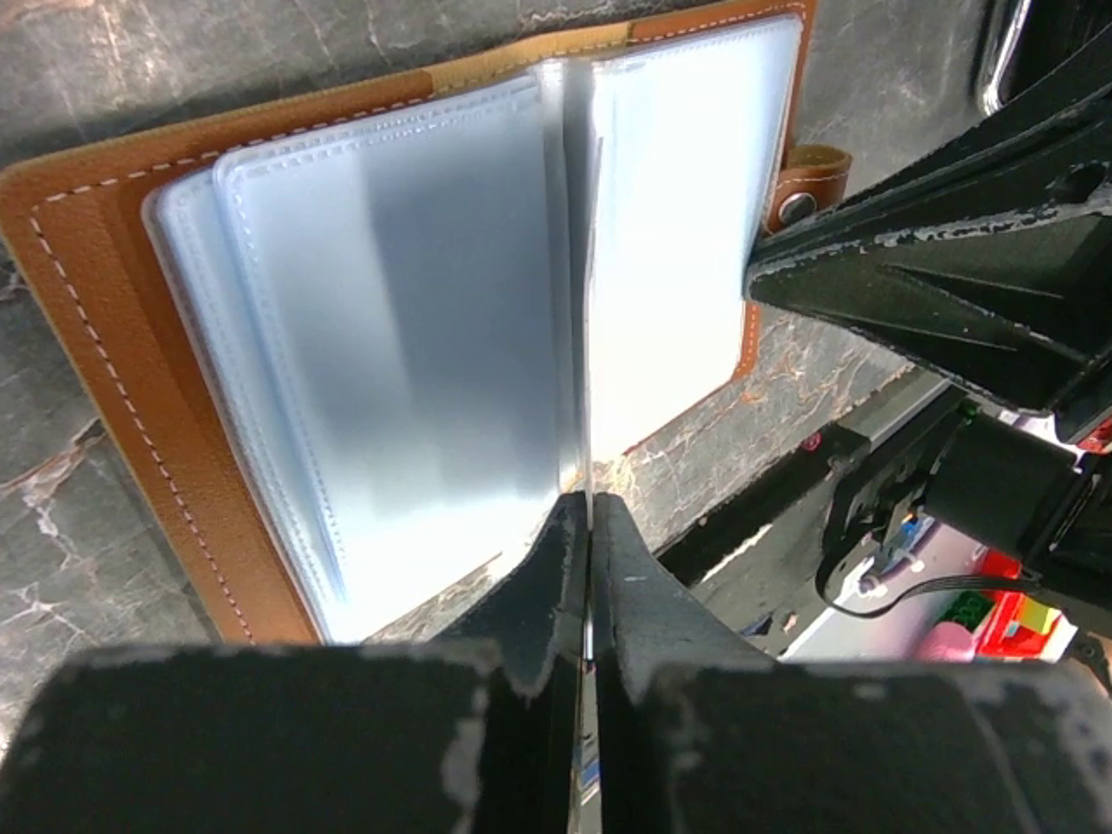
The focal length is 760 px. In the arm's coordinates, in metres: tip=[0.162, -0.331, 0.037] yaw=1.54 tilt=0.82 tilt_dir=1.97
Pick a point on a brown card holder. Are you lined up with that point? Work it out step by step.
Brown card holder: at (70, 195)
Spot straight below the gripper: (510, 459)
Error right in the picture: about -0.062 m
Error up in the picture: about 0.070 m
Picture right, in the arm's axes = (cos(yaw), sin(yaw)) = (cos(1.54), sin(1.54)) = (0.031, 1.000)
Picture up, in the arm's axes = (-sin(yaw), cos(yaw)) = (-1.000, 0.031)
Move = error right * picture right + error up * picture up = -0.062 * (0.031, 1.000) + 0.070 * (-1.000, 0.031) = (-0.072, -0.060) m
Target = tip + move = (0.162, -0.331) + (-0.072, -0.060) = (0.090, -0.391) m
Length of the move = sqrt((-0.072)^2 + (-0.060)^2) = 0.094 m
Lined up (within 0.02 m)? 0.094 >= 0.02, so no
